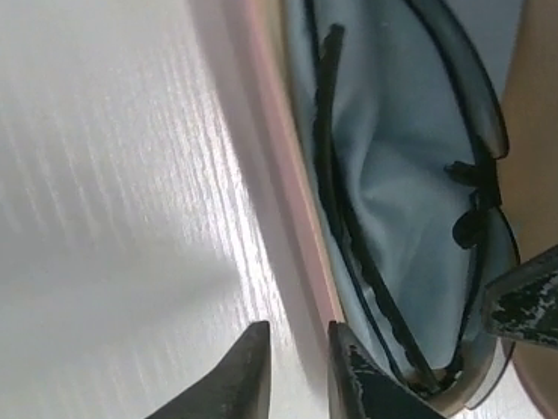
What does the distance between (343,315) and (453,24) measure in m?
0.087

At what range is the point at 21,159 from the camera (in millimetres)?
138

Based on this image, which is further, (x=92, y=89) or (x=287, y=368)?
(x=287, y=368)

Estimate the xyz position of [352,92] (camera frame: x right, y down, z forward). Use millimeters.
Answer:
(20, -31, 159)

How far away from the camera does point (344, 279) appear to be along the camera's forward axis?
16.9cm

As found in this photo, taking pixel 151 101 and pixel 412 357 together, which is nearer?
pixel 151 101

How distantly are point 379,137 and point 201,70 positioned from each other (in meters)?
0.050

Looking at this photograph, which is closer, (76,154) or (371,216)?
(76,154)

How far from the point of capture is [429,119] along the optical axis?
0.531 ft

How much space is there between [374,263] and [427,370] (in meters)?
0.038

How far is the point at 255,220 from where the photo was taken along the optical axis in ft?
0.545

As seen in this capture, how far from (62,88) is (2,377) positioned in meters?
0.071

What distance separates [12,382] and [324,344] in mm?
90

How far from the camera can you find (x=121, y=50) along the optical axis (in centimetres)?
14.4

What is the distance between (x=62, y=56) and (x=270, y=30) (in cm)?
5.2

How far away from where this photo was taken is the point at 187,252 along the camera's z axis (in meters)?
0.159

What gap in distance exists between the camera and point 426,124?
16.2 centimetres

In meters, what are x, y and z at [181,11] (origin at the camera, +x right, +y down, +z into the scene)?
(-0.024, -0.048, 0.149)

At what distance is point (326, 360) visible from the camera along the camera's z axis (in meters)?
0.185

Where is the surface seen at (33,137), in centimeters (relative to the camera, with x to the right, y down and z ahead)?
(-5.6, -1.6, 13.9)

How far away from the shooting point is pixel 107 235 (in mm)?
149
